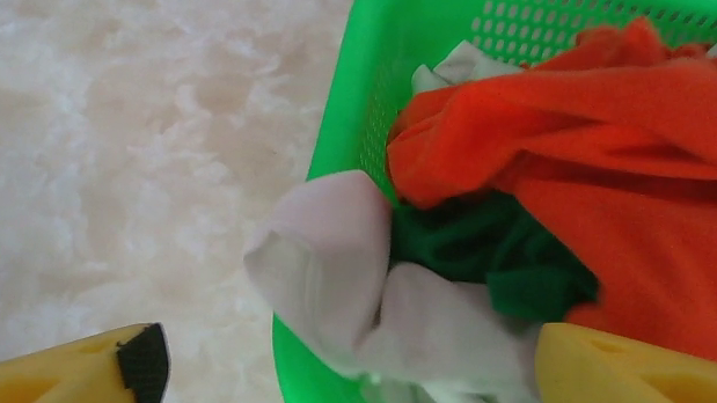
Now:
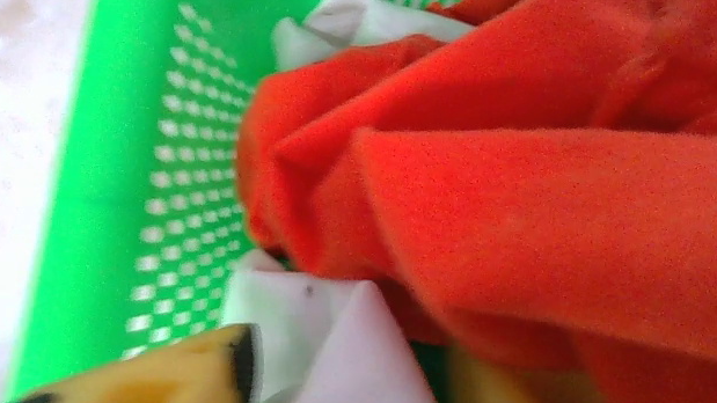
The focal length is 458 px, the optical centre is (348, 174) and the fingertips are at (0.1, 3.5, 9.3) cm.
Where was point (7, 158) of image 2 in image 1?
[292, 147]
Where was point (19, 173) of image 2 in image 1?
[299, 156]
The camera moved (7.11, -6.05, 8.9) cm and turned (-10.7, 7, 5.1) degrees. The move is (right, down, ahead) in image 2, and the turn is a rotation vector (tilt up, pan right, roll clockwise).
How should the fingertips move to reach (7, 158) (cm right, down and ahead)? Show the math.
In image 1: (292, 147)
Lens distortion: small
With the camera's turn undone = (292, 147) rotated by (10.7, -7, -5.1) degrees = (225, 66)
Disparity in x = 225 − 7 = 218 px
Pixels from centre = 225 − 348 = -123 px
Depth = (focal length × move right − pixels from centre × move ahead) / disparity = (458 × 7.11 − (-123) × 8.9) / 218 = (3256.38 − (-1094.7)) / 218 = 4351.08 / 218 = 20.0 cm
Right of the camera ≈ -15.2 cm
Down from the camera ≈ -0.7 cm
Offset = (right, down, depth) − fingertips = (-15.2, -0.7, 20.0) − (0.1, 3.5, 9.3) = (-15.3, -4.2, 10.7) cm
Between the fingers? no
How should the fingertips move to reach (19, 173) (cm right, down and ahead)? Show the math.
In image 1: (299, 156)
Lens distortion: small
With the camera's turn undone = (299, 156) rotated by (10.7, -7, -5.1) degrees = (234, 75)
Disparity in x = 234 − 19 = 215 px
Pixels from centre = 234 − 348 = -114 px
Depth = (focal length × move right − pixels from centre × move ahead) / disparity = (458 × 7.11 − (-114) × 8.9) / 215 = (3256.38 − (-1014.6)) / 215 = 4270.98 / 215 = 19.9 cm
Right of the camera ≈ -14.6 cm
Down from the camera ≈ 0.0 cm
Offset = (right, down, depth) − fingertips = (-14.6, 0.0, 19.9) − (0.1, 3.5, 9.3) = (-14.7, -3.5, 10.6) cm
Between the fingers? no
